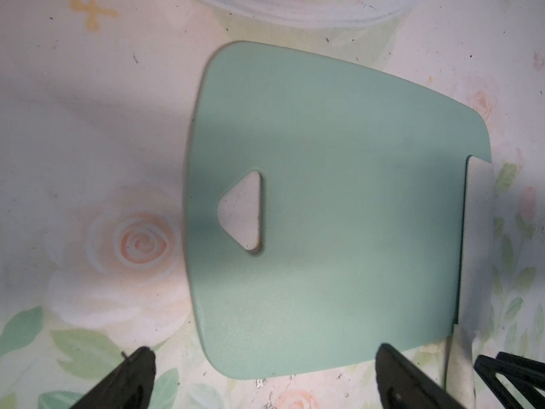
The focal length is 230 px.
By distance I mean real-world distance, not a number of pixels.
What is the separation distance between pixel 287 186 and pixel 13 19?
0.583 feet

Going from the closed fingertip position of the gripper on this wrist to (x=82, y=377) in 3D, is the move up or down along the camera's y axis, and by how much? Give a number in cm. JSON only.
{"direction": "down", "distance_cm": 4.2}

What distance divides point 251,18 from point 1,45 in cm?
14.4

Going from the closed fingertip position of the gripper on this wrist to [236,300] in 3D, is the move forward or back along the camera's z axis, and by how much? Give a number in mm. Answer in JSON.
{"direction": "forward", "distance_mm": 70}

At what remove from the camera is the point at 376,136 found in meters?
0.215

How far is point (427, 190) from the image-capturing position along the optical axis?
24.0cm

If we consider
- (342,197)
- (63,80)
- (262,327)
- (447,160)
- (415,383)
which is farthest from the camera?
(447,160)

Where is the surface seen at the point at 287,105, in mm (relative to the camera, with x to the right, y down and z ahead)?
(11, -72, 181)

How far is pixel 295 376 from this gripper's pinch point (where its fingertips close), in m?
0.120

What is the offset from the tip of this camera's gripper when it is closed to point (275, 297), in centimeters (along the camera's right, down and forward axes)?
(0.5, 1.3, 8.1)

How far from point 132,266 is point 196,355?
72 mm

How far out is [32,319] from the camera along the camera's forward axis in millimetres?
121

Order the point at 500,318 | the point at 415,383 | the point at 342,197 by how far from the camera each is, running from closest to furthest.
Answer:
the point at 415,383
the point at 342,197
the point at 500,318

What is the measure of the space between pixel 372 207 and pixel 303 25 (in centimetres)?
15.3

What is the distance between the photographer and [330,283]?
19.3 cm

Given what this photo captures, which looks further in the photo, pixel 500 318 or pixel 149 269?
pixel 500 318

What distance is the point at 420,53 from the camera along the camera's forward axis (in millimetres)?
240

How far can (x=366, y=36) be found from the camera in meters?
0.213

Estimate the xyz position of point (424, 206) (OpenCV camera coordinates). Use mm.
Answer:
(154, 2, 238)

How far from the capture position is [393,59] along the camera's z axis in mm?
226

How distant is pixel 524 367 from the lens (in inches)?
8.17

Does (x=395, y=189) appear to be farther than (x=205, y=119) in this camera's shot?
Yes

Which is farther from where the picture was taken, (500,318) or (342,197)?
(500,318)

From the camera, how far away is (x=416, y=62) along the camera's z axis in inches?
9.35

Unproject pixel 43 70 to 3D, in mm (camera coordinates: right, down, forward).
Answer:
(-126, -69, 125)

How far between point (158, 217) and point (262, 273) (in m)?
0.081

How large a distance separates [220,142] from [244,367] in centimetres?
15.4
